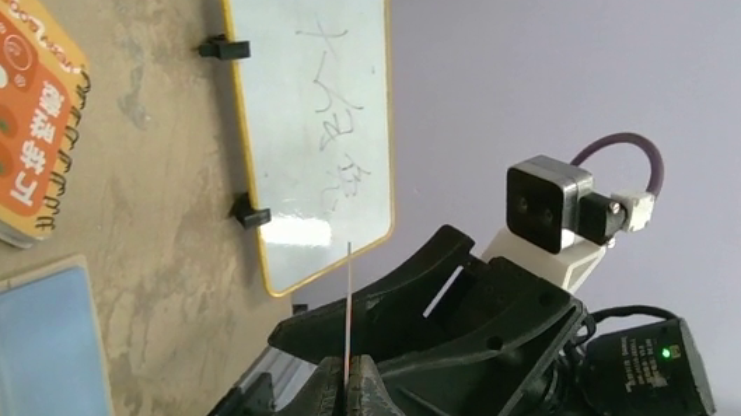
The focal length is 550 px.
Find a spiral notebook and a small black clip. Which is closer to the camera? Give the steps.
Spiral notebook: pixel (3, 80), depth ≈ 22.9 cm
Small black clip: pixel (216, 46), depth ≈ 43.1 cm
Comparison: 22.9 < 43.1
Answer: spiral notebook
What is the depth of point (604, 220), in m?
0.267
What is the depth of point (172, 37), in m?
0.403
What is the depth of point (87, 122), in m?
0.302
